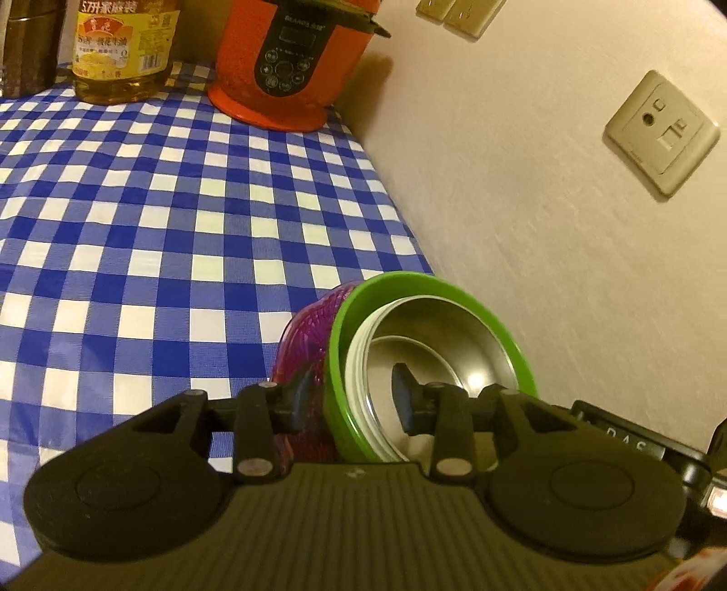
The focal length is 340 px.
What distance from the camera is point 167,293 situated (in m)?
0.232

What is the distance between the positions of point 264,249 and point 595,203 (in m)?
0.303

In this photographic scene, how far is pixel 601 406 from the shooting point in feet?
0.730

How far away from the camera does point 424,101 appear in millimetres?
411

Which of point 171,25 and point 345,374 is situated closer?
point 345,374

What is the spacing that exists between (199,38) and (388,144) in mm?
407

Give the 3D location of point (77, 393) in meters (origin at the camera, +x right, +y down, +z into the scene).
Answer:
(-0.178, 0.068, 0.155)

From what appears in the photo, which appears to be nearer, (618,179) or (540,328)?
(618,179)

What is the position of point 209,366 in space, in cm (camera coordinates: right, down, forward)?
(-10.1, 5.4, 21.5)

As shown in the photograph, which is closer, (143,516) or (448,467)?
(143,516)

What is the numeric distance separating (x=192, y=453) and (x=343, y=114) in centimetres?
64.7

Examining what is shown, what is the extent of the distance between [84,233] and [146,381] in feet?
0.489

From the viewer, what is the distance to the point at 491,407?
0.094m

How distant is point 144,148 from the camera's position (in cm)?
31.4

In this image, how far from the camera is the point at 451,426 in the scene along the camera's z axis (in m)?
0.079

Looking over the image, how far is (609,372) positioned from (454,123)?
0.326 m

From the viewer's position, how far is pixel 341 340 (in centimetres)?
16.3

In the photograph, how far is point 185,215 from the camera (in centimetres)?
28.6

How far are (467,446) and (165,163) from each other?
383 mm

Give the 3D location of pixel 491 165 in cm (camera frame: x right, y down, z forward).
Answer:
(14.8, -13.3, 32.9)

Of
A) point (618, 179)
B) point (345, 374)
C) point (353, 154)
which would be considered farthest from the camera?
point (353, 154)

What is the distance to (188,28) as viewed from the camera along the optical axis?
0.412 meters

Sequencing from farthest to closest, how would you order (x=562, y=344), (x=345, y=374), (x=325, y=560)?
(x=562, y=344), (x=345, y=374), (x=325, y=560)
